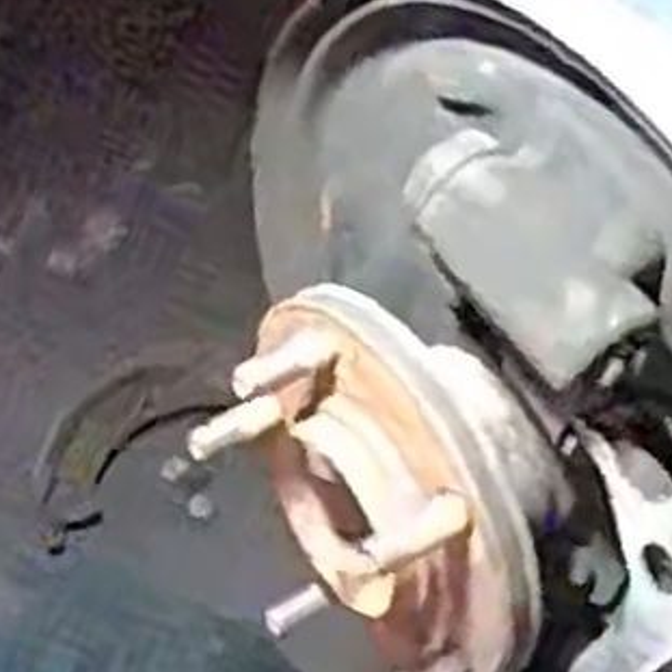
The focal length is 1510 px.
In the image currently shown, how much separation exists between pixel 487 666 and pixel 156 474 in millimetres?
573

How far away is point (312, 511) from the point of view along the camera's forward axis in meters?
0.496

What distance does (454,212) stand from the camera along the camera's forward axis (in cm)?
41.2

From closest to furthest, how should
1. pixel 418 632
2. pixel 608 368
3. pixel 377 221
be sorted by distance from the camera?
pixel 608 368 → pixel 418 632 → pixel 377 221

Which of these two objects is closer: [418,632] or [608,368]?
[608,368]

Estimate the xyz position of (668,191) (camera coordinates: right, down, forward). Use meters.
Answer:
(0.085, -0.037, 0.400)

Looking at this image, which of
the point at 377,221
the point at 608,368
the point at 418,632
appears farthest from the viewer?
the point at 377,221

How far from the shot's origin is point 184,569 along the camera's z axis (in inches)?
38.61

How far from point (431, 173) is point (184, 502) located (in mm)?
620

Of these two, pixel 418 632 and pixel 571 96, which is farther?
pixel 418 632

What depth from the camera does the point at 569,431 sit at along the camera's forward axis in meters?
0.423

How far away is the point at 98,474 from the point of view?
1.013m

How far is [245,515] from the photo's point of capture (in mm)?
993

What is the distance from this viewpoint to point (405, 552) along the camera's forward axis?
0.422 meters

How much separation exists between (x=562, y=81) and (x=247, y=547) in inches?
24.11

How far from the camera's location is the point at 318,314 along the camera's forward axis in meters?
0.445

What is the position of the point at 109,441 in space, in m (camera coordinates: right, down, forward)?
(-0.156, 0.073, 1.032)

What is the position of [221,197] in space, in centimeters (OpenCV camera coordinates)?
(-9.0, -10.7, 119.3)

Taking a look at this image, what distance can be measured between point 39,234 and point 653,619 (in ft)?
2.785

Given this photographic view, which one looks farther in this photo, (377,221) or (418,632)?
(377,221)

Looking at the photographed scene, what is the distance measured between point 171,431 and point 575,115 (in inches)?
25.32

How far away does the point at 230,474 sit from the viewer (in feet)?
3.299

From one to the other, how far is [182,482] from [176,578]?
0.068m
